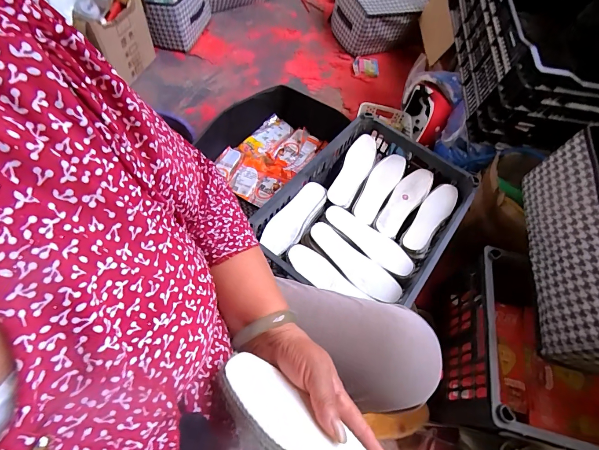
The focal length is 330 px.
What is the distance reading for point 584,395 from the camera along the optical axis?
2.454ft

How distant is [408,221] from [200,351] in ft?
2.07

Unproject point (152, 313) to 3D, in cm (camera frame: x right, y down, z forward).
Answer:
(-9.6, 5.8, 21.4)

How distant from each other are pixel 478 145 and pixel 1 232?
955 millimetres

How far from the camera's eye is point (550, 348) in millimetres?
582

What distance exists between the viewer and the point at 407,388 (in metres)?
0.36

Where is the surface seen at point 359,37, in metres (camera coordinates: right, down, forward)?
(0.265, -0.832, 1.448)

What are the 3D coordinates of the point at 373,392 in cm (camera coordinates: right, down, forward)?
(8.2, 18.6, 36.4)

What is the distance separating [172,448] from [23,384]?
0.411 ft

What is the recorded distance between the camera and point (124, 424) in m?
0.20

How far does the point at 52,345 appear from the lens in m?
0.17

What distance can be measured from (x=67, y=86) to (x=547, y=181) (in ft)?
2.67

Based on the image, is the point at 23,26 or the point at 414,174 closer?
the point at 23,26

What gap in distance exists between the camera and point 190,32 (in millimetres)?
1341

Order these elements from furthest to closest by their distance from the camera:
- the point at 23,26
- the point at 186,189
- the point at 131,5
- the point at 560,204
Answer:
the point at 131,5
the point at 560,204
the point at 186,189
the point at 23,26

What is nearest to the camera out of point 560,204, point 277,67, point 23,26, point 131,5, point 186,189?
point 23,26

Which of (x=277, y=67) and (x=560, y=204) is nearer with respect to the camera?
(x=560, y=204)

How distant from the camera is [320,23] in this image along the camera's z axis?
1.68 meters

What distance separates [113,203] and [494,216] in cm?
82.4

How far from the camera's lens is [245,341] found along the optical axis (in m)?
0.33

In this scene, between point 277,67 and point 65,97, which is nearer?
point 65,97

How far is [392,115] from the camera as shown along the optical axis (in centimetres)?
117.7

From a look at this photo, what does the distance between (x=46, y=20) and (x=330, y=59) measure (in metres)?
1.44
